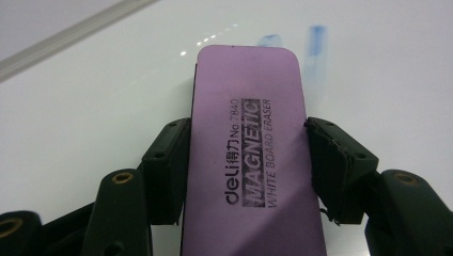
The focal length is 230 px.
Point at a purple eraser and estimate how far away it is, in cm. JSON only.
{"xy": [252, 216], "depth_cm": 7.6}
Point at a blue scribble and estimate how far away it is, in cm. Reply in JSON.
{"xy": [269, 41], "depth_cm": 15.7}
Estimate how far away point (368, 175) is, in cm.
6.6
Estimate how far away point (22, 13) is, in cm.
19.5
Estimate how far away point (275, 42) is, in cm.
15.7
